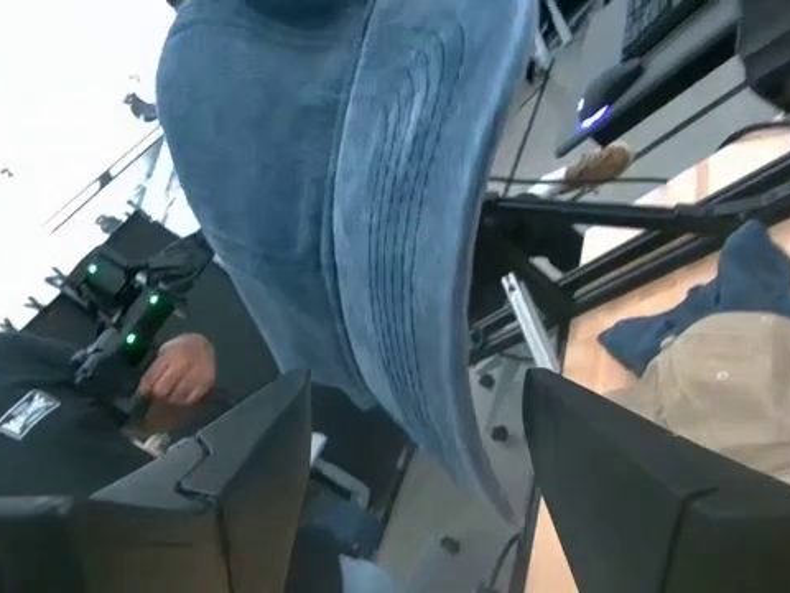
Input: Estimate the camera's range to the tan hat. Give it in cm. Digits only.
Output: 35.8
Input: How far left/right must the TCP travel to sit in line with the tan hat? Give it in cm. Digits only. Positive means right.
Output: 25.3
